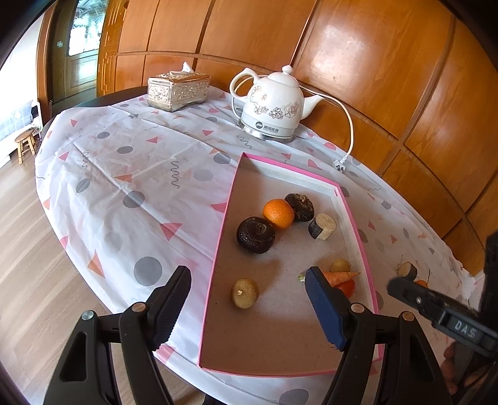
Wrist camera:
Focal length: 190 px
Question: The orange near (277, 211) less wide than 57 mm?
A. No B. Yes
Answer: B. Yes

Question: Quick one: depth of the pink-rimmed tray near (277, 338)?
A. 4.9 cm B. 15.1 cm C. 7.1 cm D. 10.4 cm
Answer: B. 15.1 cm

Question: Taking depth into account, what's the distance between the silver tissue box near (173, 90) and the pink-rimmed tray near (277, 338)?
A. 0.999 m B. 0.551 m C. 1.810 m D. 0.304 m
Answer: B. 0.551 m

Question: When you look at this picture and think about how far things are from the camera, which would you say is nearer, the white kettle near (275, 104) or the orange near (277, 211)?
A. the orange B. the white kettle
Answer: A. the orange

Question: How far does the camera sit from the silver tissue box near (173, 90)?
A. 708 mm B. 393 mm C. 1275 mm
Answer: B. 393 mm

